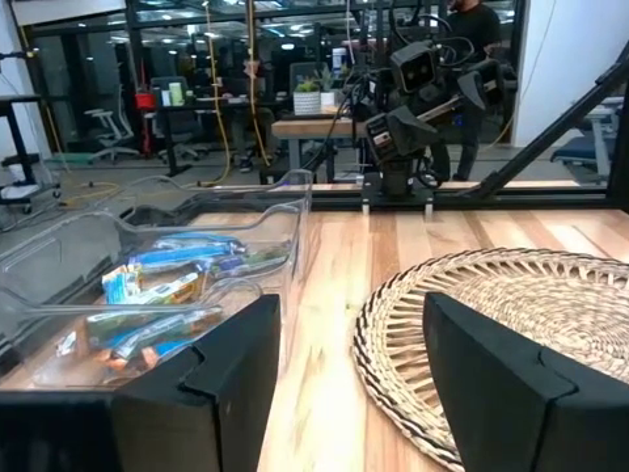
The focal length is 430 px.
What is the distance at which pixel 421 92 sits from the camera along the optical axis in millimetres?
550

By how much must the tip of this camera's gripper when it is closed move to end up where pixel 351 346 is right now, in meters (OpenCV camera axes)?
(0.024, 0.083, 0.285)

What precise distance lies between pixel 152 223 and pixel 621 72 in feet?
2.47

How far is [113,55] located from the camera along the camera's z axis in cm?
452.3

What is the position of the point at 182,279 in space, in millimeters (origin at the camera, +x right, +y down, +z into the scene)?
(-140, 47, 450)

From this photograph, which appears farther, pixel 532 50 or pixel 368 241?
pixel 532 50

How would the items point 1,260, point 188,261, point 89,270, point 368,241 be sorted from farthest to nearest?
point 368,241 → point 188,261 → point 89,270 → point 1,260

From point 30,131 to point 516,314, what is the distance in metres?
5.38

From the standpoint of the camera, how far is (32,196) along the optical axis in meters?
3.79

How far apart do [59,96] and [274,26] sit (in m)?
2.55

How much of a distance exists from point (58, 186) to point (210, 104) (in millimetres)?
1769

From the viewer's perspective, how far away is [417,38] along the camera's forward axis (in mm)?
583

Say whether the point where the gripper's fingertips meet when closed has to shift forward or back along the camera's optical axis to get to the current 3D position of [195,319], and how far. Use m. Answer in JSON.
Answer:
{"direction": "forward", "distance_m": 0.253}

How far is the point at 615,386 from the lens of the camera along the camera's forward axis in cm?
6.1

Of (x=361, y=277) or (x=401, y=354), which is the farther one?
(x=361, y=277)

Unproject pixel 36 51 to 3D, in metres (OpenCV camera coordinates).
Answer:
(-2.874, -1.898, 4.365)

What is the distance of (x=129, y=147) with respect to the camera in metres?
4.88

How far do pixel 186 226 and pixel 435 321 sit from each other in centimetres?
68.1

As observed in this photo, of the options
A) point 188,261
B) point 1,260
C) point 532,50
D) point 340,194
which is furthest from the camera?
point 532,50

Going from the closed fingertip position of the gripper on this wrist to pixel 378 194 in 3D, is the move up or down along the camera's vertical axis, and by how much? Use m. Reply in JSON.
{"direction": "up", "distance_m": 0.094}

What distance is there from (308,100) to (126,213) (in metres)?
1.68

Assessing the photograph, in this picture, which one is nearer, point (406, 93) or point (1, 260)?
point (1, 260)

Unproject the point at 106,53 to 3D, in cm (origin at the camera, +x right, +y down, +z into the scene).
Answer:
(-221.5, -194.7, 451.8)

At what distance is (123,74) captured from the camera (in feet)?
14.98

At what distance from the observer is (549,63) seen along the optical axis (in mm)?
3715

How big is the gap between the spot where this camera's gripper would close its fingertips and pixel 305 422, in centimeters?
23.4

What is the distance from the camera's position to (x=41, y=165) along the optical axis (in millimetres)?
4405
